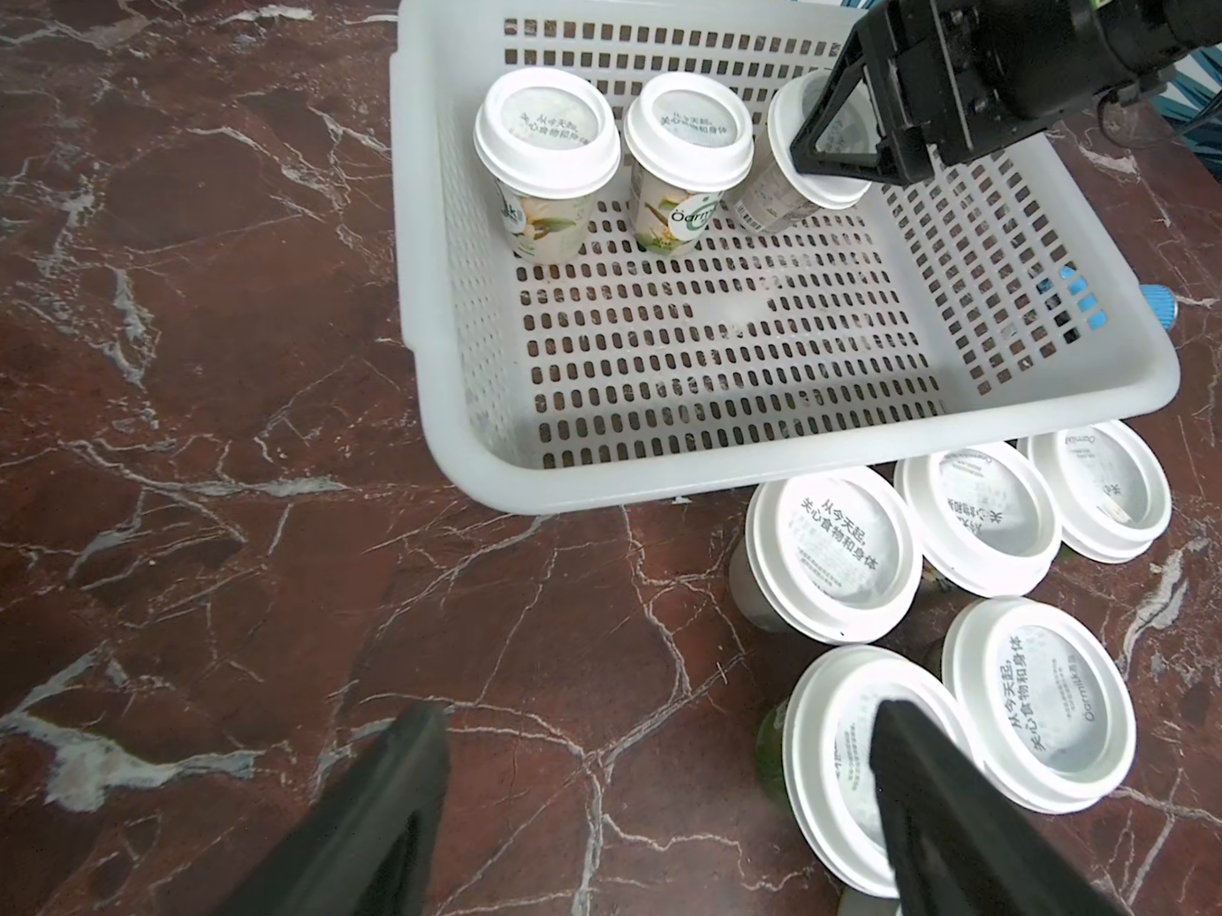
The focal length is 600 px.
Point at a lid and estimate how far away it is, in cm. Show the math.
Position in the image: (544, 132)
Opposite edges: (474, 133), (616, 133)
Apparent size = 616 - 474 = 142 px
Physical size ≈ 6.9 cm
Depth = focal length * physical size / apparent size = 600 * 6.9 / 142 = 29.2 cm
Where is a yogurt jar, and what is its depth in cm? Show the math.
Position in the image: (686, 117)
Opposite edges: (632, 167), (751, 157)
Apparent size = sqrt((751 - 632)^2 + (167 - 157)^2) = 119 px
Physical size ≈ 6.5 cm
Depth = focal length * physical size / apparent size = 600 * 6.5 / 119 = 32.8 cm
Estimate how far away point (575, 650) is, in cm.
26.9
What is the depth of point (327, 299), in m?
0.319
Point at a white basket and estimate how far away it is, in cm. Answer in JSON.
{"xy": [938, 320], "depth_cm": 39.4}
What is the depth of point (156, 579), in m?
0.245
